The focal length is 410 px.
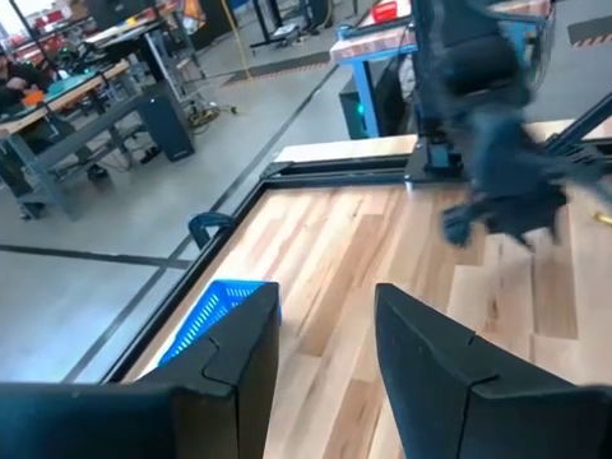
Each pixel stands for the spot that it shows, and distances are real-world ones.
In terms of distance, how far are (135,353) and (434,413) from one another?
608mm

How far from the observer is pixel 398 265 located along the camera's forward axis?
1.937 ft

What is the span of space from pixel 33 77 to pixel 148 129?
927mm

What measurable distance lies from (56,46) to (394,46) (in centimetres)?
364.4

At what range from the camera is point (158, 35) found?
4.38m

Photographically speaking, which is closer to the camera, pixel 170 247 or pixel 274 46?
pixel 170 247

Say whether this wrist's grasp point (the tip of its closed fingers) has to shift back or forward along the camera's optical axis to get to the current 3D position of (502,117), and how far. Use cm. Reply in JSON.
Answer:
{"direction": "forward", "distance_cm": 24.7}

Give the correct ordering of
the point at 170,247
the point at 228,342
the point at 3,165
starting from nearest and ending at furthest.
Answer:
the point at 228,342 < the point at 170,247 < the point at 3,165

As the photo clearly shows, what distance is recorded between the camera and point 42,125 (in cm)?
311.2

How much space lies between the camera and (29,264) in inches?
116.37

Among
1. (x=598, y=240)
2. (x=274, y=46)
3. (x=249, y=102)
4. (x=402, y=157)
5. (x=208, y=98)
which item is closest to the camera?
(x=598, y=240)

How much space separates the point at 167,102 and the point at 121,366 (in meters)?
3.36

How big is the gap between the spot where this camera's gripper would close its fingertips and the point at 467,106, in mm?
355

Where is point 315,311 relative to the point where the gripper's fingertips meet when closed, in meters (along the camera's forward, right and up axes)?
(0.457, 0.006, -0.093)

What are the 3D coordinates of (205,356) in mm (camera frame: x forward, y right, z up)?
(65, -16, -20)

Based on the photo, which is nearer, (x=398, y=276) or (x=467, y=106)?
(x=467, y=106)

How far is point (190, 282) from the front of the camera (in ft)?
2.28

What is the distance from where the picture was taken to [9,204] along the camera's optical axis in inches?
165.21

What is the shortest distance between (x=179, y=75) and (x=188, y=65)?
1.23m

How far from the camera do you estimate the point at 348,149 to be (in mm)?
919

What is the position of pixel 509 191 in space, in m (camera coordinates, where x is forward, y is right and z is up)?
(0.385, 0.187, 0.035)

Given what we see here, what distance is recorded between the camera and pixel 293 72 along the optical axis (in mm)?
4897

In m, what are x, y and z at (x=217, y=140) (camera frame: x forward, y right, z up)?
(3.862, -0.834, 0.831)

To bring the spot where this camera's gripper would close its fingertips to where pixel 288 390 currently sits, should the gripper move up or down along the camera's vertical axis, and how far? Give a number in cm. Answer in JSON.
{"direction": "down", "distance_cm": 16.9}

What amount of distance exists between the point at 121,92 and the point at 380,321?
4.22 metres

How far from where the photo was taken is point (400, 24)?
1.68 metres
